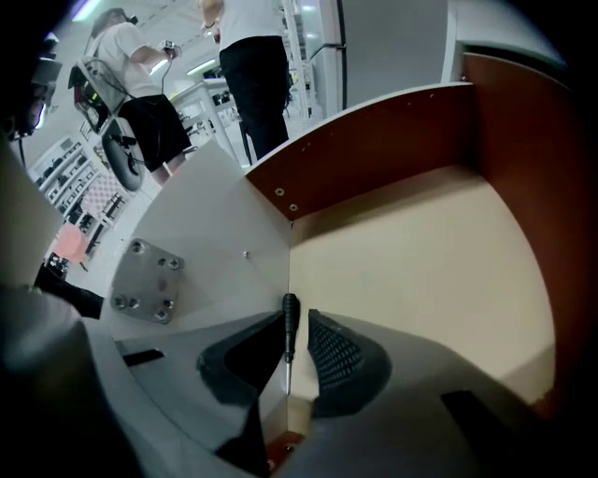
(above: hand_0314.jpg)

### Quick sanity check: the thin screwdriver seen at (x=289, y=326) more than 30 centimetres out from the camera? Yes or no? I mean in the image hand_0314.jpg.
No

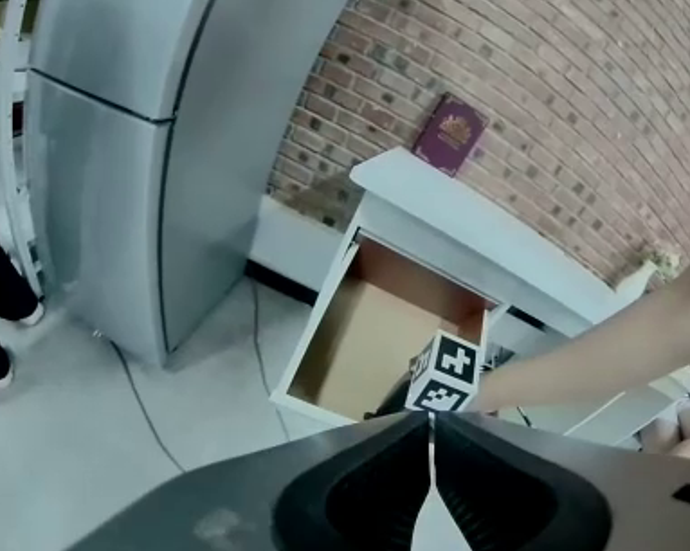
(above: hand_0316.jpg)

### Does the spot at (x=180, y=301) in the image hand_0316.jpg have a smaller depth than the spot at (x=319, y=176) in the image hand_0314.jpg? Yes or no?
No

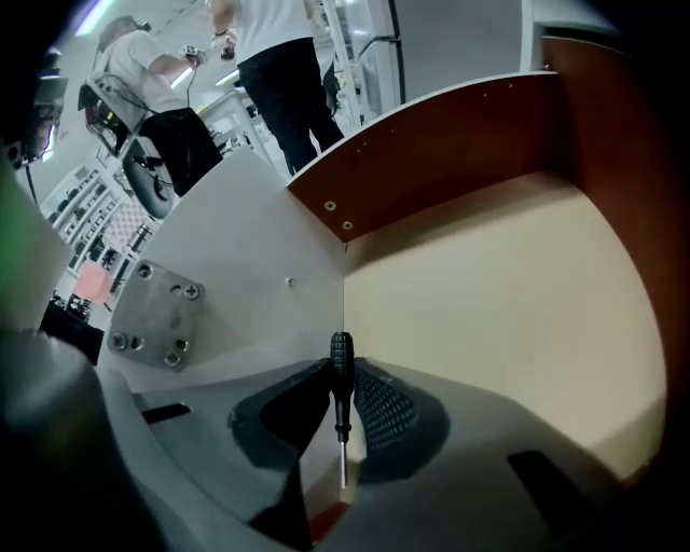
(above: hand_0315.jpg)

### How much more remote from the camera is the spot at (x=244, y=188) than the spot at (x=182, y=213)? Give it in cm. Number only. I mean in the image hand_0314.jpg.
6.5

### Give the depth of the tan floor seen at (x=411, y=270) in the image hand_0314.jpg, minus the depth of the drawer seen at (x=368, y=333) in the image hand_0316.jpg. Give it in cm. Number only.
-40.1

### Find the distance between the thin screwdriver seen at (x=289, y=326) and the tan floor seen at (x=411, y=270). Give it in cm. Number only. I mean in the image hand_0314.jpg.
13.5

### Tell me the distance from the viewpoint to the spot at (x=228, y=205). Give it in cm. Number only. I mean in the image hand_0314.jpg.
12.9

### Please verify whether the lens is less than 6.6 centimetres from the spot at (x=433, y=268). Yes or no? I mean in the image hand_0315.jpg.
No

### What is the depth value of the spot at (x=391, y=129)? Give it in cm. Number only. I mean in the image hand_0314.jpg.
10.1

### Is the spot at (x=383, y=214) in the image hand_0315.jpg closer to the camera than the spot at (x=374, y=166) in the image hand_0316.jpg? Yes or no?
Yes

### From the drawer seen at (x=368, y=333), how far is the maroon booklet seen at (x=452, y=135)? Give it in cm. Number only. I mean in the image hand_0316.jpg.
64.7

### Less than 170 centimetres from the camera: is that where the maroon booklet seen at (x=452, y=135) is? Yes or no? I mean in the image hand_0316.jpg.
Yes

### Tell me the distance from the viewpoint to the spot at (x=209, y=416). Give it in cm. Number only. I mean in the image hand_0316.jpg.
72.3

